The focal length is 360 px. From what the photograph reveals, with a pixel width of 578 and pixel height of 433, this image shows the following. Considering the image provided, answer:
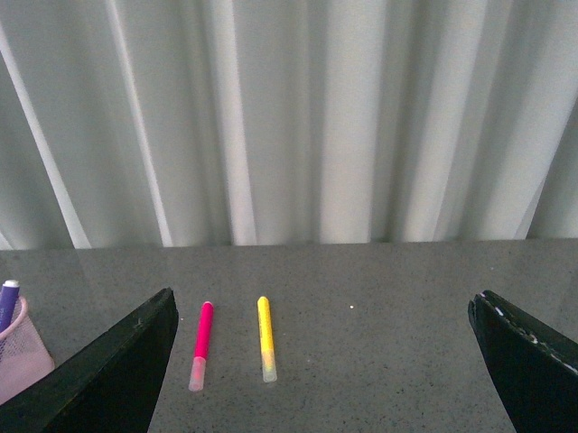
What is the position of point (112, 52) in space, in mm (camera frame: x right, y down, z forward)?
(-253, -241, 510)

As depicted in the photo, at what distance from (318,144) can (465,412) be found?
0.424m

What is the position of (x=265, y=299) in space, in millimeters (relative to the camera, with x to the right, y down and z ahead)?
(-35, 112, 514)

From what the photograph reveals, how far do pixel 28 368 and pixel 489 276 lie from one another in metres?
0.636

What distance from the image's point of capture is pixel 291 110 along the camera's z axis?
22.26 inches

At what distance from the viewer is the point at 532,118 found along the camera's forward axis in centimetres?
55.7

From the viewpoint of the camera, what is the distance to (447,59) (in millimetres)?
506

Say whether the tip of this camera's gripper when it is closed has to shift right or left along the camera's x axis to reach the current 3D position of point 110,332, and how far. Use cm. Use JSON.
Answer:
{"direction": "left", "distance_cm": 4.8}

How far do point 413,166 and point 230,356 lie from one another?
0.424 metres

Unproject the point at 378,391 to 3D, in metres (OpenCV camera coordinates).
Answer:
(0.099, 0.190, 0.396)

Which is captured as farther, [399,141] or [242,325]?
[399,141]

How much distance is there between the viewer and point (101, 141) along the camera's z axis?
0.593 m

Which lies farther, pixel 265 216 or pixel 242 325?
pixel 265 216

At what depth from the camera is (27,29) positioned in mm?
474

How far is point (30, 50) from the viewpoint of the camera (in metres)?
0.486

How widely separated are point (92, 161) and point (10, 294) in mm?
296

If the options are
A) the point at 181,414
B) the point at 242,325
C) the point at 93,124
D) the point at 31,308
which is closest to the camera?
the point at 181,414

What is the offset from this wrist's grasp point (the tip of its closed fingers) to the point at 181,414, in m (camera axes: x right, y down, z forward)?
(-0.122, 0.182, 0.276)

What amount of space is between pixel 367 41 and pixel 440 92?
0.138m

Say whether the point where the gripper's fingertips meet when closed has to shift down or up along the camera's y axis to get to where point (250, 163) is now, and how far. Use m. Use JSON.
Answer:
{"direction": "up", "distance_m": 0.113}

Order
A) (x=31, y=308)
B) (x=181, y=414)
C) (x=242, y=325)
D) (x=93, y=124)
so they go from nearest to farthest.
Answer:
(x=181, y=414) < (x=242, y=325) < (x=31, y=308) < (x=93, y=124)

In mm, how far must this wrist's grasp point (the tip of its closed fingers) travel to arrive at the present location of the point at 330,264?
510

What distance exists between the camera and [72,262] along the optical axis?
2.048 feet

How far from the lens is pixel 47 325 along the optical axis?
1.620 ft

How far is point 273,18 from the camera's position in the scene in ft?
1.590

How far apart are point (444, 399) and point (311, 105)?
0.446 m

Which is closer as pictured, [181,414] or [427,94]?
[181,414]
